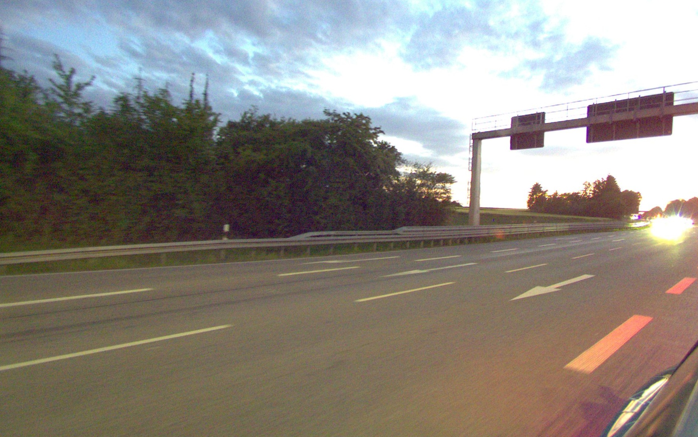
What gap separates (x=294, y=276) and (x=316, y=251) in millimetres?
8789

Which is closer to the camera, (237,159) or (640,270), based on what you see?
(640,270)

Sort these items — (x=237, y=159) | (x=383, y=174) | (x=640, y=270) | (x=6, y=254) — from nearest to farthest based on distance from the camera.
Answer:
(x=640, y=270) → (x=6, y=254) → (x=237, y=159) → (x=383, y=174)

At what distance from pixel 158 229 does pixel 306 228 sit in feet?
24.0

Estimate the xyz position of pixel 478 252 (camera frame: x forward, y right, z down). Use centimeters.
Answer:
(1655, 579, 148)

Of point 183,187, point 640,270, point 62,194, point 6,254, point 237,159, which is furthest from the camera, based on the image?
point 237,159

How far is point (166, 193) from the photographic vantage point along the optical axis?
16080mm

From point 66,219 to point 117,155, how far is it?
2966 mm

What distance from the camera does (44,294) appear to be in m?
6.90

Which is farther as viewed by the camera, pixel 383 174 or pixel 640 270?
pixel 383 174

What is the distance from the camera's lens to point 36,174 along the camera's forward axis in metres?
14.0

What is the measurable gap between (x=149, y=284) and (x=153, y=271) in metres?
2.42

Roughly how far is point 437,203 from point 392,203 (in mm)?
4330

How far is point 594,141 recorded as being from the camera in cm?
2265

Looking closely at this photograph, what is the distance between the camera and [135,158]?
15390 millimetres

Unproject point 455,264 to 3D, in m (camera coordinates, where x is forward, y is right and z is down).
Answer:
(12.23, 3.51, 1.45)

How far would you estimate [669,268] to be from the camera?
1140 centimetres

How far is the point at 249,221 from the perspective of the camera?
18033 mm

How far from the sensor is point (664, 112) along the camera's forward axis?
19391 mm

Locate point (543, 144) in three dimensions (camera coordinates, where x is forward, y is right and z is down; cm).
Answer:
(2453, 1284, -472)

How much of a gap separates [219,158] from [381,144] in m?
11.9

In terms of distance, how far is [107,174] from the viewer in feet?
48.3

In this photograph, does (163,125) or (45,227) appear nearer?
(45,227)
